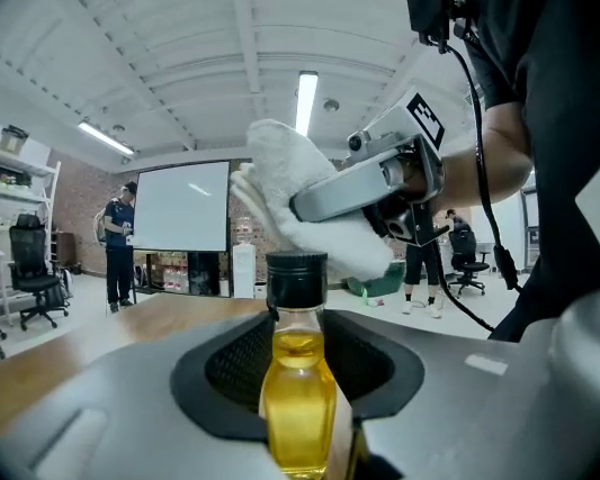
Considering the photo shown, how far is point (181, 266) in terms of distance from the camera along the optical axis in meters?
2.400

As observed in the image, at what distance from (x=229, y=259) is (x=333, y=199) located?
2.901 m

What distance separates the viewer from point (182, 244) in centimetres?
151.9

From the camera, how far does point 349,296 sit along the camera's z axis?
106.97 inches

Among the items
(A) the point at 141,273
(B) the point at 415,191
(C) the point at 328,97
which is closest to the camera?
(B) the point at 415,191

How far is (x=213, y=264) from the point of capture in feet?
8.284

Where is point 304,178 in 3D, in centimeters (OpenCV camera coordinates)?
(0.3, -4.7, 12.4)

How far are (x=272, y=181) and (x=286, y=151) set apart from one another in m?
0.026

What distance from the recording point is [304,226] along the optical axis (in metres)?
0.127

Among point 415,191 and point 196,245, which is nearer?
point 415,191

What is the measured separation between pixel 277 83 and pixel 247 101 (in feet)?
1.848

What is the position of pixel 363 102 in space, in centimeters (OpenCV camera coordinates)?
(95.9, -205.2, 201.8)

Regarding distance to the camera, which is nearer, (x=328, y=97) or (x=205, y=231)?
(x=205, y=231)

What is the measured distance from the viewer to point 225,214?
152.2 centimetres

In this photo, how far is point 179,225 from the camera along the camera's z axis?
59.63 inches

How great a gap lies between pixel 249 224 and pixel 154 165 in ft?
8.154

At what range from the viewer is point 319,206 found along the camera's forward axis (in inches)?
4.80
